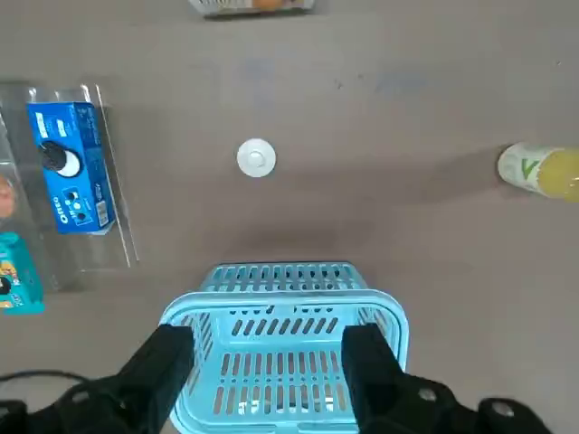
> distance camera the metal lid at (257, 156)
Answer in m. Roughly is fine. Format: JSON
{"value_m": 0.54}
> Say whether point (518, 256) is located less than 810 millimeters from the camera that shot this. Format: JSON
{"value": true}
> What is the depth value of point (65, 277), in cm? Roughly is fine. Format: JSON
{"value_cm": 60}
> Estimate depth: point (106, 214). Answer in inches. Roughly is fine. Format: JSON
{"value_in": 20}
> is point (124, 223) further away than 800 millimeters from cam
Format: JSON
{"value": false}
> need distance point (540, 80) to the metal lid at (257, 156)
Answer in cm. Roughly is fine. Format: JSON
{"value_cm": 44}
